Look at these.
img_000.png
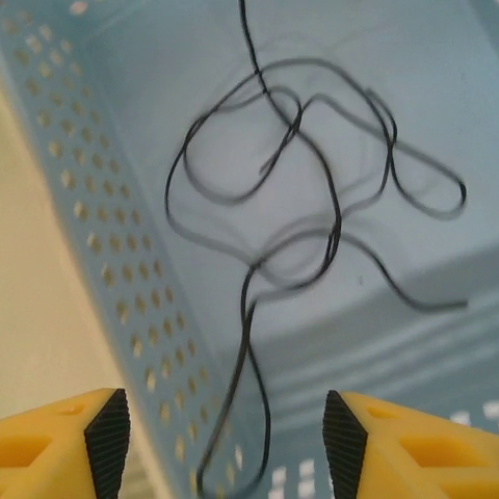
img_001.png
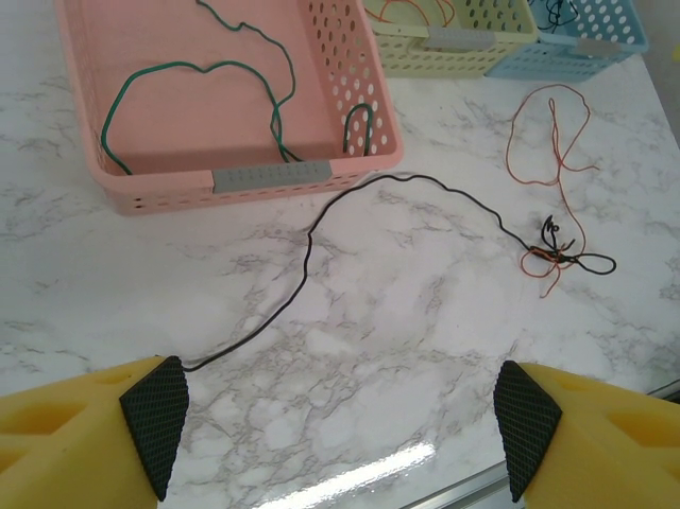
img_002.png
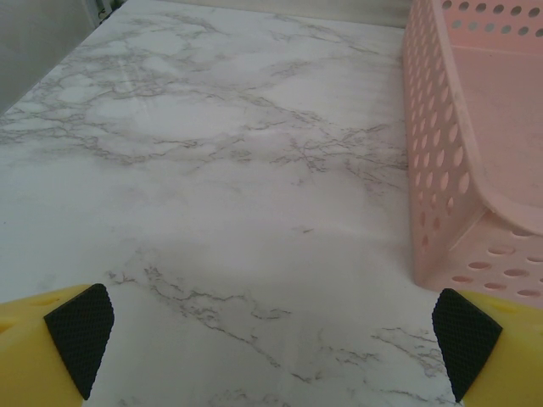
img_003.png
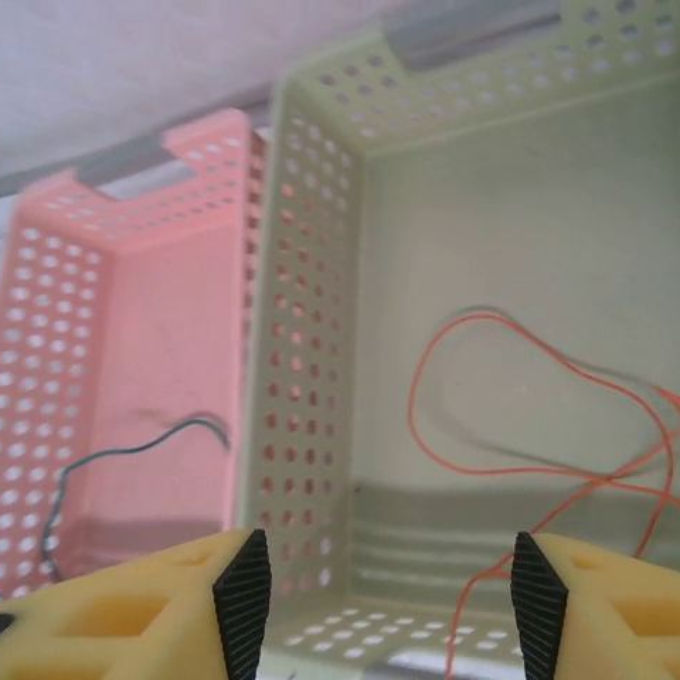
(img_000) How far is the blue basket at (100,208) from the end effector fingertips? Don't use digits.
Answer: one hundred twenty-two millimetres
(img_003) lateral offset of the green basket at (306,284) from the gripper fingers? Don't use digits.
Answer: left: forty-five millimetres
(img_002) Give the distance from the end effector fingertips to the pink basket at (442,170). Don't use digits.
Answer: one hundred four millimetres
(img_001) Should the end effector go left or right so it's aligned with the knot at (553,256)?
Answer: right
